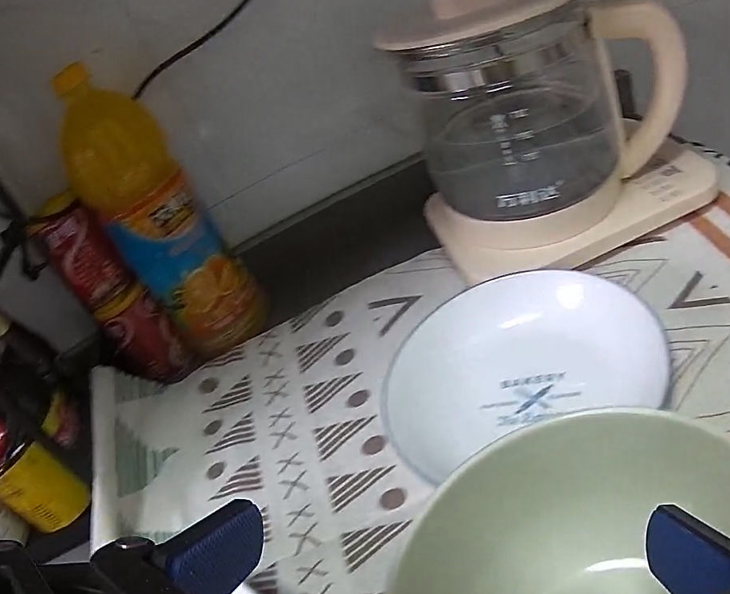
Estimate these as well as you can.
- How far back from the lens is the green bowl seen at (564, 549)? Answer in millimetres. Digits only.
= 225
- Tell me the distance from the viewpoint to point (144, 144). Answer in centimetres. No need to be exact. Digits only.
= 42
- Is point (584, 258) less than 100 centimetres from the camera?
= yes
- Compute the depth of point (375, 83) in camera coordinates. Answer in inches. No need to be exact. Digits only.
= 20
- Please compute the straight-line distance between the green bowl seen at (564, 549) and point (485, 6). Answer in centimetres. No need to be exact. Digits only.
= 33
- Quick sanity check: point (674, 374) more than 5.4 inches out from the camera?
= yes
